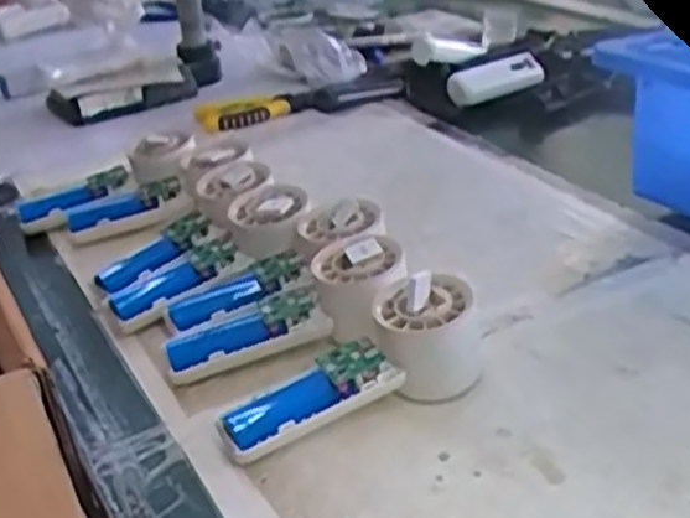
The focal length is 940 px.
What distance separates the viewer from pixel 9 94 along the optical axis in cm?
104.5

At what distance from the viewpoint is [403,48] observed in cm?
102.0

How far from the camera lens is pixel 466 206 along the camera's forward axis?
2.410 ft

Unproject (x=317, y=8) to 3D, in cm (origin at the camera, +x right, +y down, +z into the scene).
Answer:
(-4.0, -36.4, 135.9)

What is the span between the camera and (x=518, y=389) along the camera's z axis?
523 millimetres

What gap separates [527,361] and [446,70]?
49.4cm

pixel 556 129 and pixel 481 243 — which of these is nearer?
pixel 481 243

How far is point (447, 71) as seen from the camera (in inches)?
38.10

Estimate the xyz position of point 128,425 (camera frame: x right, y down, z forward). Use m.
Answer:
(-0.123, 0.095, 0.528)

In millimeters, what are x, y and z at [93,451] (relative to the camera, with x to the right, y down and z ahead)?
(-137, 105, 506)

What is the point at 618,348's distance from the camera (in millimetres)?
553

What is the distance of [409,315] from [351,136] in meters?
0.40

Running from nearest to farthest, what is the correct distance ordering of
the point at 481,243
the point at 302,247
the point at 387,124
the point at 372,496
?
the point at 372,496
the point at 302,247
the point at 481,243
the point at 387,124

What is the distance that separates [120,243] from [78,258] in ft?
0.11

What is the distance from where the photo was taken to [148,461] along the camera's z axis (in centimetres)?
50.1

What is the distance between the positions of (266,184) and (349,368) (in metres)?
0.21

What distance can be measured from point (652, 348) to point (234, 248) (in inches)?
10.72

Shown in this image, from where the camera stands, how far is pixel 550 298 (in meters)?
0.61

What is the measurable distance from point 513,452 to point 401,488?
6.3cm

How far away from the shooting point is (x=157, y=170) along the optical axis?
0.73 m

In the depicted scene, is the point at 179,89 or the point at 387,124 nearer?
the point at 387,124

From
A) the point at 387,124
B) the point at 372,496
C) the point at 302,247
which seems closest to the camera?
the point at 372,496

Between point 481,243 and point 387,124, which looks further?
point 387,124
